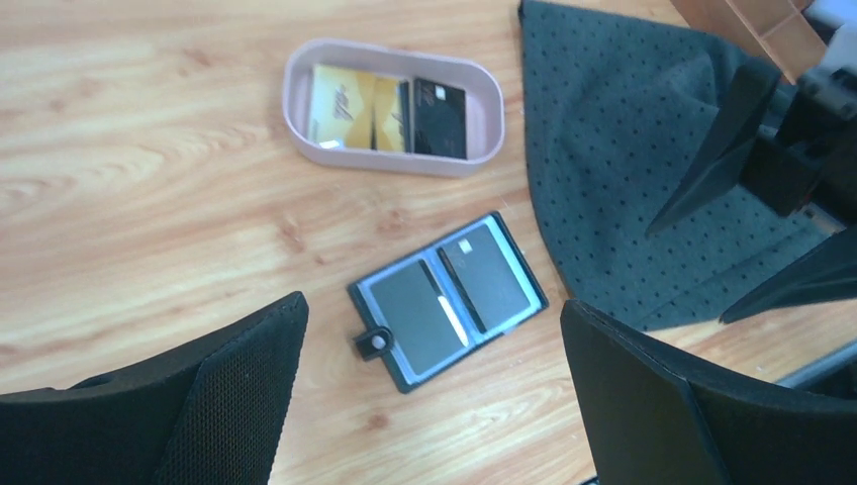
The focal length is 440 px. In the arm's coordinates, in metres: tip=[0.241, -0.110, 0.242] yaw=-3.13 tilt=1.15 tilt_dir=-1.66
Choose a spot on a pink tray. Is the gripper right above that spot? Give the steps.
Pink tray: pixel (394, 163)
Where the gripper would land: (376, 335)
Error right in the image ≈ 0.007 m
Error up in the image ≈ 0.148 m
Image right, in the arm's axes = (cos(yaw), sin(yaw)) = (cos(-3.13), sin(-3.13)) = (-1.000, -0.012)
Image up, in the arm's axes = (-sin(yaw), cos(yaw)) = (0.012, -1.000)
Move = error right × image right + error up × image up = 0.007 × (-1.000, -0.012) + 0.148 × (0.012, -1.000) = (-0.005, -0.148) m
New position = tip + move = (0.241, -0.110) + (-0.005, -0.148) = (0.236, -0.258) m
Length of the move = √((-0.005)² + (-0.148)²) = 0.148 m
Lined up (within 0.02 m)? 0.148 ≥ 0.02, so no
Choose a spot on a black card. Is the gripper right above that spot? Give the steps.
Black card: pixel (441, 104)
Where the gripper would land: (376, 335)
Error right in the image ≈ 0.050 m
Error up in the image ≈ 0.217 m
Image right, in the arm's axes = (cos(yaw), sin(yaw)) = (cos(-3.13), sin(-3.13)) = (-1.000, -0.012)
Image up, in the arm's axes = (-sin(yaw), cos(yaw)) = (0.012, -1.000)
Move = error right × image right + error up × image up = 0.050 × (-1.000, -0.012) + 0.217 × (0.012, -1.000) = (-0.047, -0.218) m
New position = tip + move = (0.241, -0.110) + (-0.047, -0.218) = (0.194, -0.328) m
Length of the move = √((-0.047)² + (-0.218)²) = 0.223 m
Lined up (within 0.02 m)? 0.223 ≥ 0.02, so no
